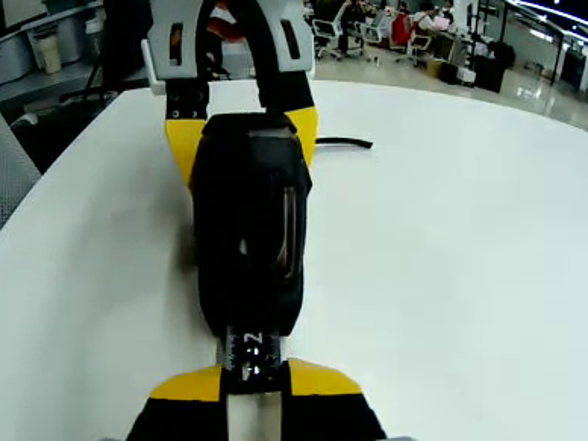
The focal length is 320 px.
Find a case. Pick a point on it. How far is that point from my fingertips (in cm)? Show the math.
Where the fingertips would meet: at (269, 360), depth: about 12.5 cm
Case: at (247, 214), depth: about 11.3 cm
Forward = object depth - fingertip depth = 11.3 - 12.5 = -1.2 cm
Right of the fingertips: about -0.8 cm
Down from the fingertips: about -6.2 cm
Straight-line distance = sqrt(forward^2 + right^2 + down^2) = sqrt((-1.2)^2 + (-0.8)^2 + (-6.2)^2) = 6.4 cm
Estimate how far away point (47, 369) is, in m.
0.121
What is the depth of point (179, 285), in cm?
17.0
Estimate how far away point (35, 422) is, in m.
0.098
